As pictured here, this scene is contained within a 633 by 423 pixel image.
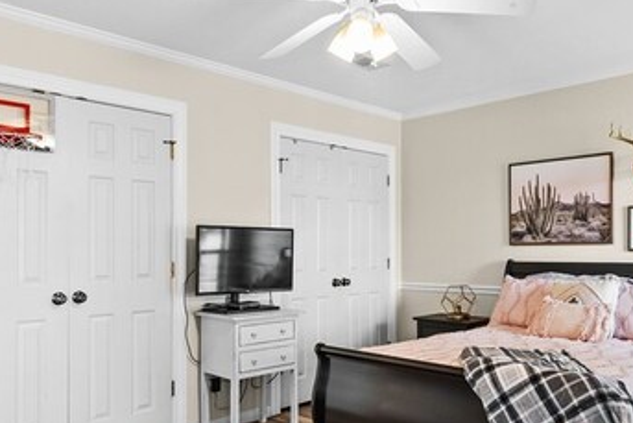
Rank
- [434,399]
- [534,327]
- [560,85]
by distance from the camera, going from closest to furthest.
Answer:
[434,399], [534,327], [560,85]

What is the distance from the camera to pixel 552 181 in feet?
14.5

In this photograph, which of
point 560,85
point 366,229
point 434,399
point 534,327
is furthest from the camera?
point 366,229

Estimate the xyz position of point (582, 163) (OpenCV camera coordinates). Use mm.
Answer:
(1978, -352, 4240)

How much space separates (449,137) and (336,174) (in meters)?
1.08

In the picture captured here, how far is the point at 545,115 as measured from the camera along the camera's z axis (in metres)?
4.51

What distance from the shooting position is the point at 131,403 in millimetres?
3686

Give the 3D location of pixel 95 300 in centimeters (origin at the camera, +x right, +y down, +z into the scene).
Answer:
(-131, 54, 358)

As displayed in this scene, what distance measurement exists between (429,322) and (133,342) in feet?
7.45

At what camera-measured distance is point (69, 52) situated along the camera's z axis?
360 cm

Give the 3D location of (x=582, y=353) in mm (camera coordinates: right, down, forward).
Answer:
(1449, 775, 3039)

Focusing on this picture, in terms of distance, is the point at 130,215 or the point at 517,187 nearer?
the point at 130,215

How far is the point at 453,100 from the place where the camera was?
510 centimetres

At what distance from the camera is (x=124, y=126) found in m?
3.76

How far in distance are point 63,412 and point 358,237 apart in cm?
270

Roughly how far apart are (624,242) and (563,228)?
46 cm

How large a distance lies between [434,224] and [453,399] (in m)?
2.93

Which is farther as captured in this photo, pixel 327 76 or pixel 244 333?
pixel 327 76

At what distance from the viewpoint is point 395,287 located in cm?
549

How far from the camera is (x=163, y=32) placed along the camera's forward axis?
365 cm

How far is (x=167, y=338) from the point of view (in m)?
3.86

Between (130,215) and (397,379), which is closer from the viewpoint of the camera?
(397,379)

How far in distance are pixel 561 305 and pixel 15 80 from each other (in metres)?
3.45
